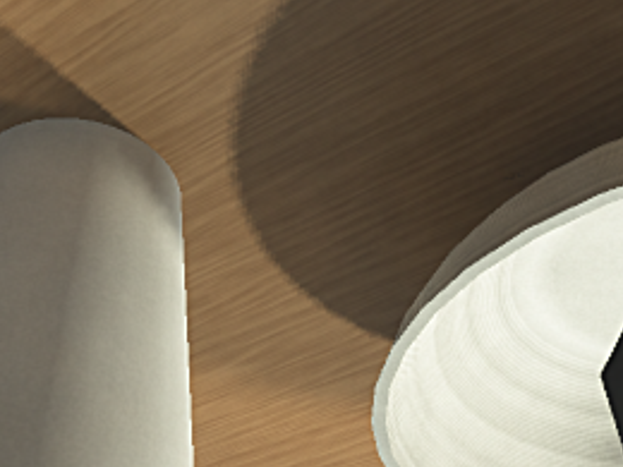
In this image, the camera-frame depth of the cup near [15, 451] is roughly 15cm.
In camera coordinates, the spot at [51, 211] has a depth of 19cm.
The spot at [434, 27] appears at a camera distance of 19cm.
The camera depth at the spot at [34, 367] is 16cm.
